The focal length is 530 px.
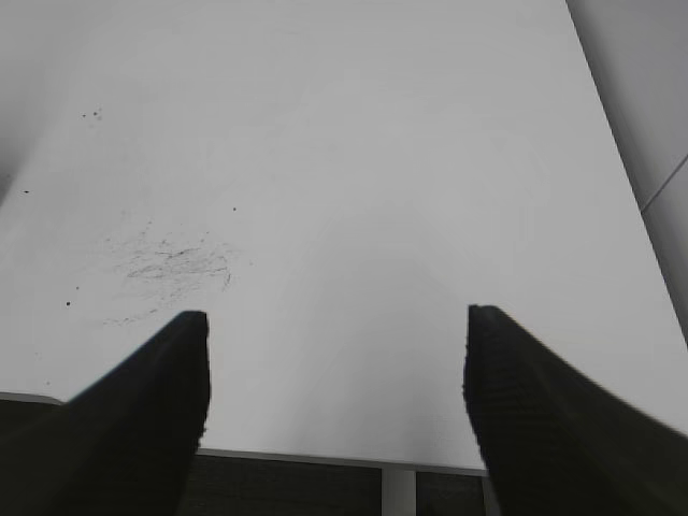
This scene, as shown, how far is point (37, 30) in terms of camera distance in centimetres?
55.3

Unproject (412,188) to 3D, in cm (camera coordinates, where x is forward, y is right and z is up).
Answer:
(46.2, 5.8, 4.3)

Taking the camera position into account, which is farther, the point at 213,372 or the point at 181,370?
the point at 213,372

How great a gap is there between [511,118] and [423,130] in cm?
9.2

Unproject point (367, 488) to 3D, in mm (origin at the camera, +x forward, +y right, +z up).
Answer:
(1016, 39, -479)

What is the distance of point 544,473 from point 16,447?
74 mm

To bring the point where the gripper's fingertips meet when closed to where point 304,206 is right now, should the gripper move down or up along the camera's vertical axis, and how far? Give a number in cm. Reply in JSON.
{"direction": "up", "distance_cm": 5.2}

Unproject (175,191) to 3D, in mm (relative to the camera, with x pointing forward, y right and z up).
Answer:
(444, -143, 39)

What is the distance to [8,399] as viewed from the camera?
34.5 centimetres

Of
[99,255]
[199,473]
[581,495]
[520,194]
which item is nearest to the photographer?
[581,495]

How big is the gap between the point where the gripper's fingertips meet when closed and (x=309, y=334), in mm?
260

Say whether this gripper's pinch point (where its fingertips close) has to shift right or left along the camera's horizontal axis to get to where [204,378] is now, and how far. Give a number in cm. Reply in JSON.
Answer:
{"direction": "left", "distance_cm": 2.9}

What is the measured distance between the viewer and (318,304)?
39.1 centimetres

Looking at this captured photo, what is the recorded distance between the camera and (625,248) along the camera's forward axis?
438 mm

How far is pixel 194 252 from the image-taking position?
16.16 inches

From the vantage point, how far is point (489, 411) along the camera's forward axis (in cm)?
10.5

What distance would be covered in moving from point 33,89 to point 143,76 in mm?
99

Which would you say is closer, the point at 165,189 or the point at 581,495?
the point at 581,495

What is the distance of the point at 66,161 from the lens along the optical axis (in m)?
0.45

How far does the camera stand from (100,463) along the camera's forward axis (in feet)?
0.22

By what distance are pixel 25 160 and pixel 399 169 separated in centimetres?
32.1

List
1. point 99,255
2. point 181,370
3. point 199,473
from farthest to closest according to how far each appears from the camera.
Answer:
point 199,473 > point 99,255 > point 181,370

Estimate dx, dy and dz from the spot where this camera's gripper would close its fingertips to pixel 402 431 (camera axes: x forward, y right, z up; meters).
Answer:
(0.221, 0.037, -0.099)

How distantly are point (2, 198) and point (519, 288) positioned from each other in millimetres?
417

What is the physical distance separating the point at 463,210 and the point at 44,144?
0.37 metres

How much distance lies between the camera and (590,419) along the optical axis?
75 millimetres

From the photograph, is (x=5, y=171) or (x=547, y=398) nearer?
(x=547, y=398)
